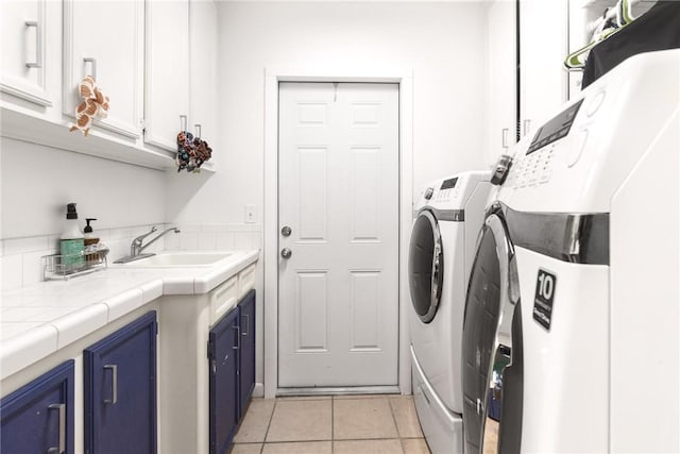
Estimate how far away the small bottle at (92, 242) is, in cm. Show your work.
Edge pixels: (90, 217), (93, 263)
Actual size: about 18.8 cm
Size in the image = sqrt((93 - 90)^2 + (263 - 217)^2) = 46 px
Focal length: about 380 px
Depth = focal length * actual size / size in the image = 380 * 18.8 / 46 = 155.3 cm
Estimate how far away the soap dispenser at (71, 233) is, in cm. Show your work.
Edge pixels: (71, 202), (71, 272)
Actual size: about 26.8 cm
Size in the image = 272 - 202 = 70 px
Depth = focal length * actual size / size in the image = 380 * 26.8 / 70 = 145.5 cm
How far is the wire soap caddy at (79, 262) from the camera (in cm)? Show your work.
Edge pixels: (42, 269), (107, 261)
Actual size: about 24.0 cm
Size in the image = sqrt((107 - 42)^2 + (269 - 261)^2) = 65 px
Depth = focal length * actual size / size in the image = 380 * 24.0 / 65 = 140.3 cm
